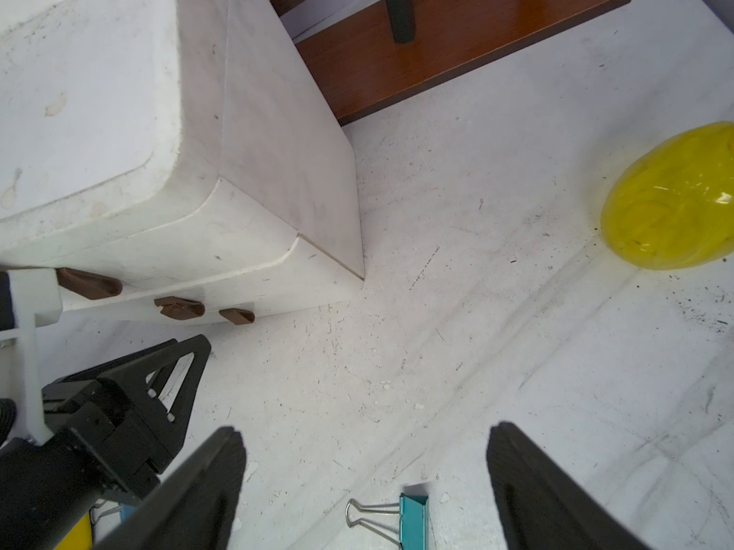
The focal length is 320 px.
Operator: Left/right offset of the teal clip located at [412, 521] with respect to the end effector (centimeters)?
Robot: right: 4.4cm
Operator: Project the fingertip-to-teal clip located at [412, 521] vector onto the approach axis: how long is it (centimeters)?
Robot: 9.2cm
Operator: How far are the gripper fingertips from the yellow spray bottle located at [699, 200] (centimeters)?
Robot: 26.0cm
Operator: Robot, how far up or down in your own frame do you need to shift to line up with the teal clip located at [412, 521] (centimeters)?
Robot: down: 22.7cm
